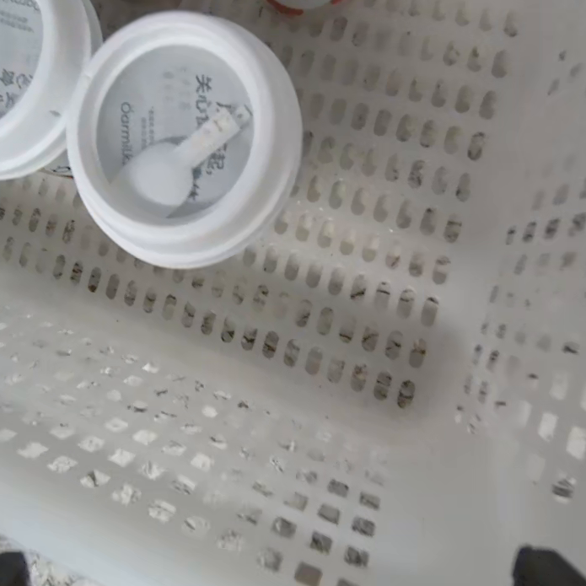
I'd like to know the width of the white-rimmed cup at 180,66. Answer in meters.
0.069

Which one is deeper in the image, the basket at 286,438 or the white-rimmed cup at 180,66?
basket

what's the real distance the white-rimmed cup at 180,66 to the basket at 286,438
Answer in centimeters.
12.3

